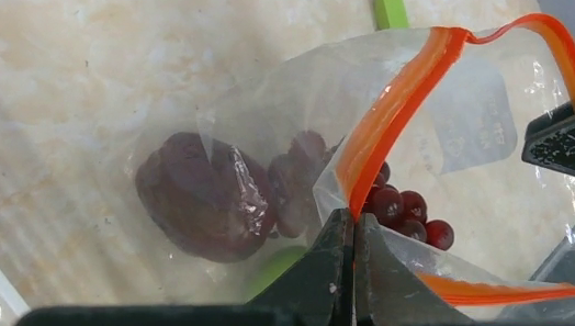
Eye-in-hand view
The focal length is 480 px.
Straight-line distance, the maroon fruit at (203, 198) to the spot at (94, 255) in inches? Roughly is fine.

3 inches

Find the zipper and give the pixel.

(395, 110)

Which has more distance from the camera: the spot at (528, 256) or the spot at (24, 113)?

the spot at (528, 256)

